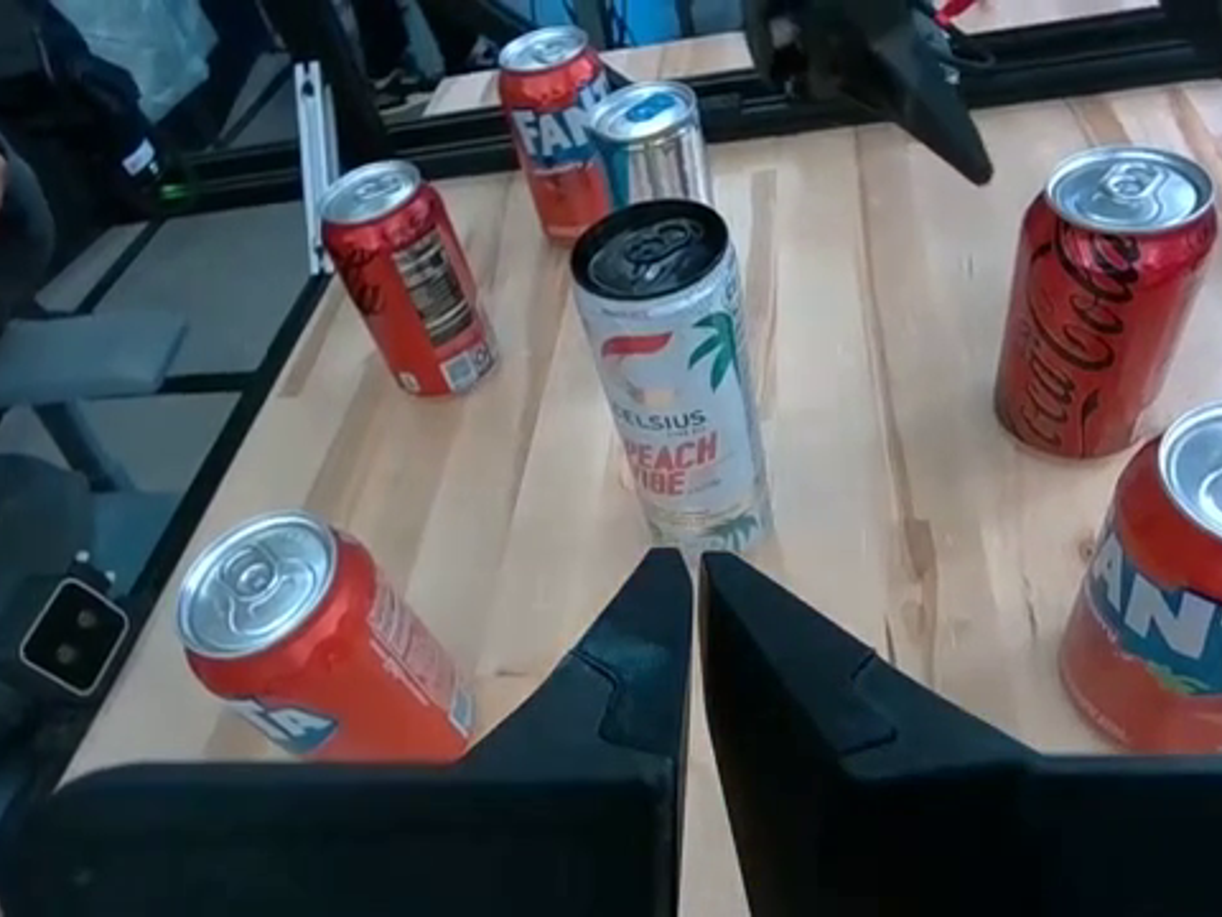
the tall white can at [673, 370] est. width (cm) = 5
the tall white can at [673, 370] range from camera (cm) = 28
